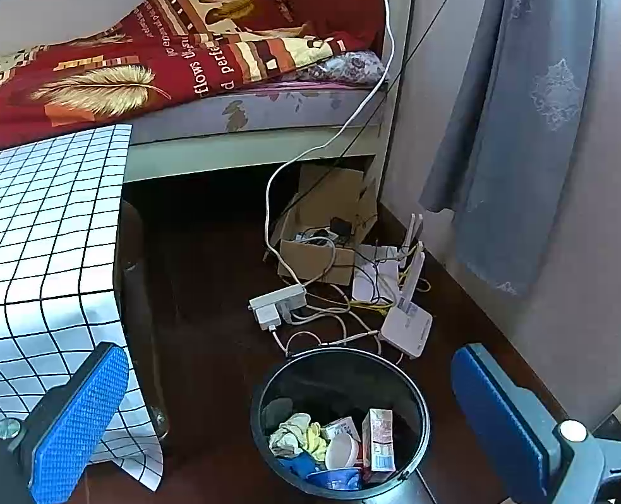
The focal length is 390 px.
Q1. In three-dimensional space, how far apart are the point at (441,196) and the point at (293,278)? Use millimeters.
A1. 468 millimeters.

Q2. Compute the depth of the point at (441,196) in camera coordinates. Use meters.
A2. 0.729 meters.

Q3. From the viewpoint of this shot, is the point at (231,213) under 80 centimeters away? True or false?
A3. False.

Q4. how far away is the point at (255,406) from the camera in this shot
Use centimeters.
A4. 47.6 centimeters.

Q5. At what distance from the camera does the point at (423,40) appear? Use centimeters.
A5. 88.5 centimeters.

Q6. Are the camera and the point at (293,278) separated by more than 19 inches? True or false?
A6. True.

